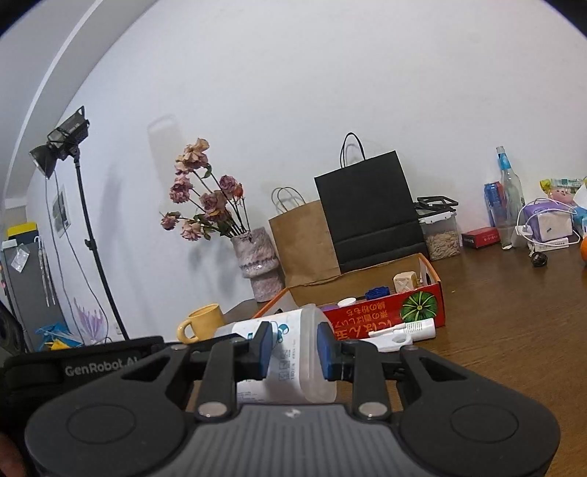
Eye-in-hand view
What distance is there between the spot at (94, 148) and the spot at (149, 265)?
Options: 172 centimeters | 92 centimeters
92 centimeters
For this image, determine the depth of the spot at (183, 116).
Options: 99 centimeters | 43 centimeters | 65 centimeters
99 centimeters
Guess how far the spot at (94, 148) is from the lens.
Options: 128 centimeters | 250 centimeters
128 centimeters
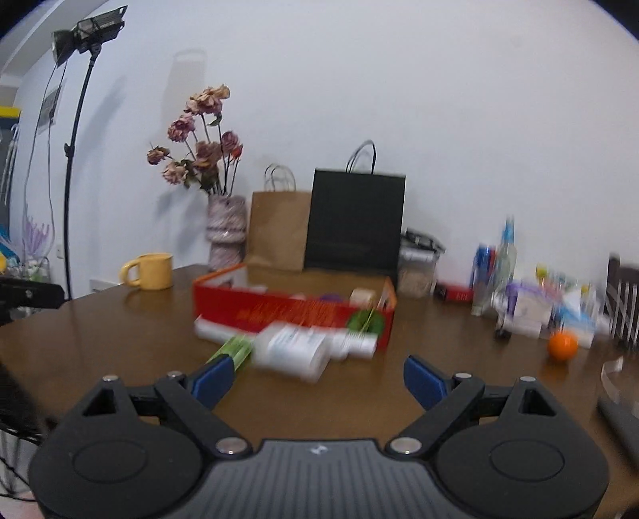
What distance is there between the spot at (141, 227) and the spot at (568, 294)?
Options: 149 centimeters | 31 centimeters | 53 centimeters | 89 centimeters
149 centimeters
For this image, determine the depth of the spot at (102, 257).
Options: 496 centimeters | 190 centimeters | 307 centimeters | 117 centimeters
117 centimeters
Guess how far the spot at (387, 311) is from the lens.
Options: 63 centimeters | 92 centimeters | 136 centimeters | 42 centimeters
42 centimeters
